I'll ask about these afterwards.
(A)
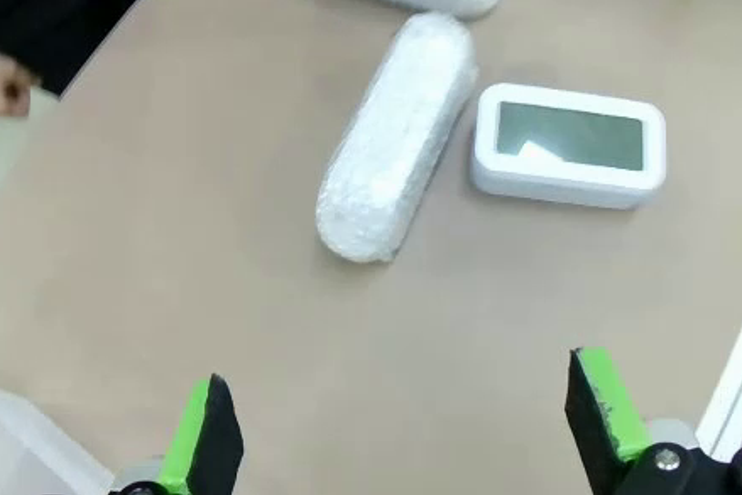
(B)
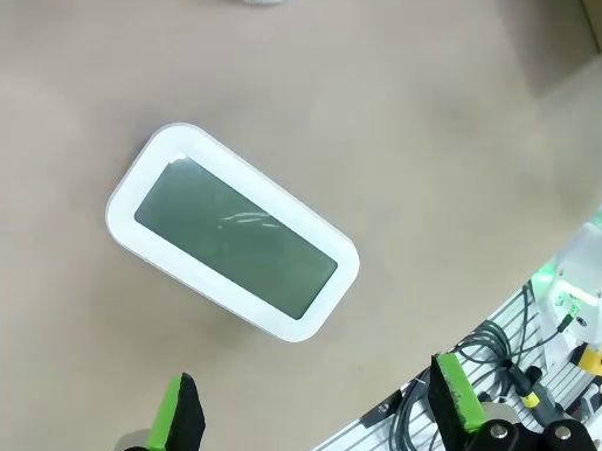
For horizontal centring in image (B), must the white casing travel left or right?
Right
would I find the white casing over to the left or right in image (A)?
Right
